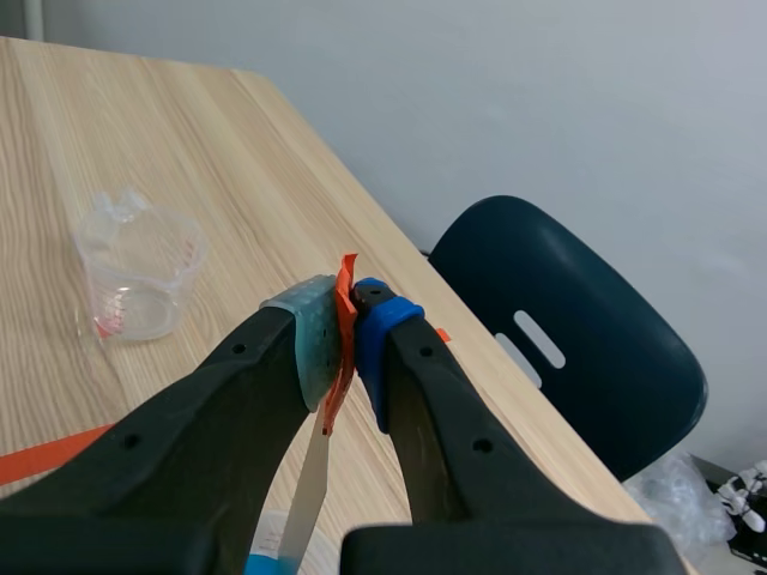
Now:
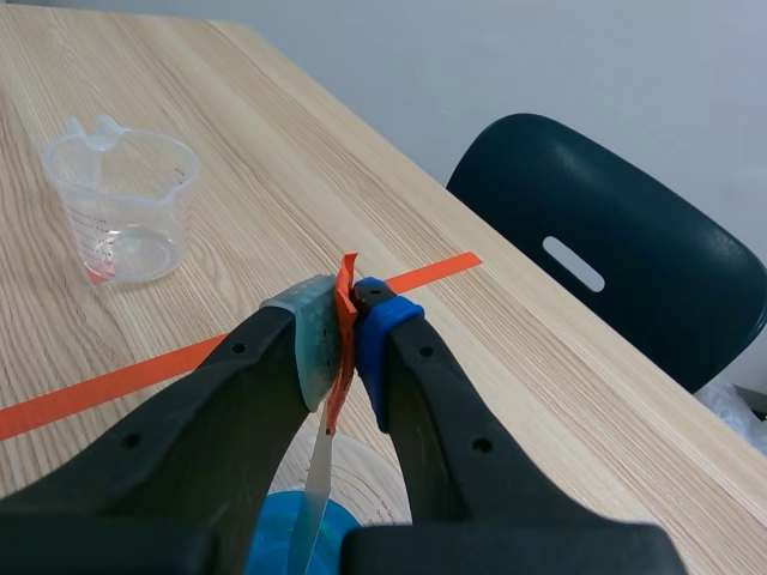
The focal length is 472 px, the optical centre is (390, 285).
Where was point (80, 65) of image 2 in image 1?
[109, 112]
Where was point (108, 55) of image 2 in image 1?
[135, 103]
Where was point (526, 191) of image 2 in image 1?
[504, 266]
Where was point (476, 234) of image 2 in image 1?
[449, 310]
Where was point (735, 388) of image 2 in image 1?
[691, 458]
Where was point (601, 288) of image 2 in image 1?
[561, 365]
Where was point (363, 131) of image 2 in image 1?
[360, 197]
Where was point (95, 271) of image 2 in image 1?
[103, 326]
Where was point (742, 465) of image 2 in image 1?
hidden
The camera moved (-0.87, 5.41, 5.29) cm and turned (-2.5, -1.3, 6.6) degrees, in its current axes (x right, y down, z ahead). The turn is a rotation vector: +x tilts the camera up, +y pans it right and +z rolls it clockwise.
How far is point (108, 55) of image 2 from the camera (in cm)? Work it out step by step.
Same point in image 1: (135, 103)
Lens distortion: small
With the camera's turn undone = (135, 103) rotated by (2.5, 1.3, -6.6) degrees = (124, 112)
Shift in y = 112 - 55 = 57 px
Pixels from centre = 112 - 285 = -173 px
Depth = (focal length * move down - pixels from centre * move ahead) / shift = (472 * 5.41 - (-173) * 5.29) / 57 = (2553.52 - (-915.17)) / 57 = 3468.69 / 57 = 60.9 cm
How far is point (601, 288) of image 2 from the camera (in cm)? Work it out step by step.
Same point in image 1: (561, 365)
Lens distortion: small
With the camera's turn undone = (561, 365) rotated by (2.5, 1.3, -6.6) degrees = (579, 324)
Shift in y = 324 - 288 = 36 px
Pixels from centre = 324 - 285 = 39 px
Depth = (focal length * move down - pixels from centre * move ahead) / shift = (472 * 5.41 - 39 * 5.29) / 36 = (2553.52 - 206.31) / 36 = 2347.21 / 36 = 65.2 cm
